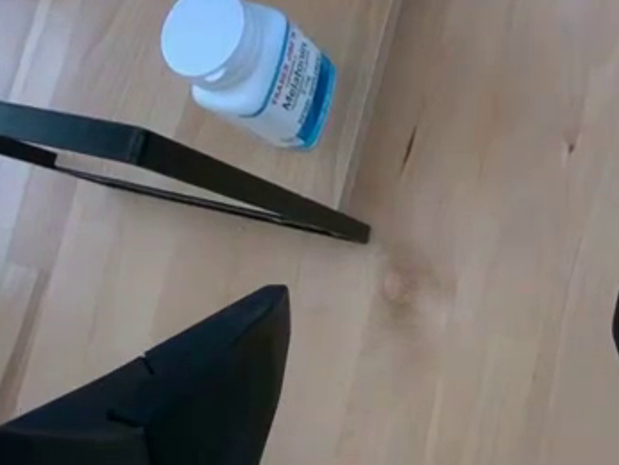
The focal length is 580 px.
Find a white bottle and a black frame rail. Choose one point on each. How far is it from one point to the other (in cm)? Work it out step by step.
White bottle: at (254, 65), depth ≈ 23.8 cm
Black frame rail: at (20, 133), depth ≈ 17.9 cm
Offset in the image plane ≈ 6.9 cm
Depth offset = 23.8 − 17.9 = 5.9 cm
Straight-line distance = √(offset in the image plane² + depth offset²) = √(6.9² + 5.9²) = 9.1 cm
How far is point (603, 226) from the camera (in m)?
0.292
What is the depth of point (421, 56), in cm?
34.0
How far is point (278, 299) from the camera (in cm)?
10.1
